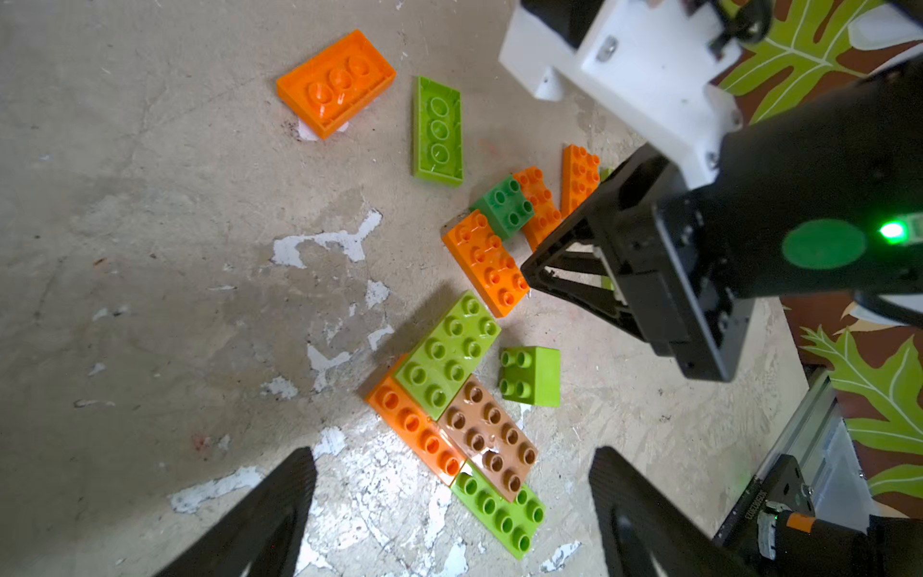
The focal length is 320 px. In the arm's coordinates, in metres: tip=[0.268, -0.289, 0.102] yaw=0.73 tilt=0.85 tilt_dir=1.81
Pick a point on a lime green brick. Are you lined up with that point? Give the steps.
Lime green brick: at (449, 355)
Going straight down, the gripper lands at: (378, 425)
Gap right in the picture ≈ 0.031 m
Gap up in the picture ≈ 0.034 m
Picture right, in the arm's axes = (cos(yaw), sin(yaw)) = (cos(0.73), sin(0.73)) = (0.745, 0.667)
Picture up, in the arm's axes = (-sin(yaw), cos(yaw)) = (-0.667, 0.745)
Move = gap right * picture right + gap up * picture up = 0.031 * (0.745, 0.667) + 0.034 * (-0.667, 0.745) = (0.000, 0.046) m
New position = tip + move = (0.268, -0.289) + (0.000, 0.046) = (0.268, -0.243) m
Distance to move = sqrt(0.000^2 + 0.046^2) = 0.046 m
Lined up (within 0.02 m)? 0.046 >= 0.02, so no
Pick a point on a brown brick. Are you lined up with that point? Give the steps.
Brown brick: at (491, 440)
Going straight down, the gripper lands at: (378, 425)
Gap right in the picture ≈ 0.059 m
Gap up in the picture ≈ -0.009 m
Picture right, in the arm's axes = (cos(yaw), sin(yaw)) = (cos(0.73), sin(0.73)) = (0.745, 0.667)
Picture up, in the arm's axes = (-sin(yaw), cos(yaw)) = (-0.667, 0.745)
Move = gap right * picture right + gap up * picture up = 0.059 * (0.745, 0.667) + (-0.009) * (-0.667, 0.745) = (0.050, 0.033) m
New position = tip + move = (0.268, -0.289) + (0.050, 0.033) = (0.318, -0.256) m
Distance to move = sqrt(0.050^2 + 0.033^2) = 0.060 m
Lined up (within 0.02 m)? 0.060 >= 0.02, so no
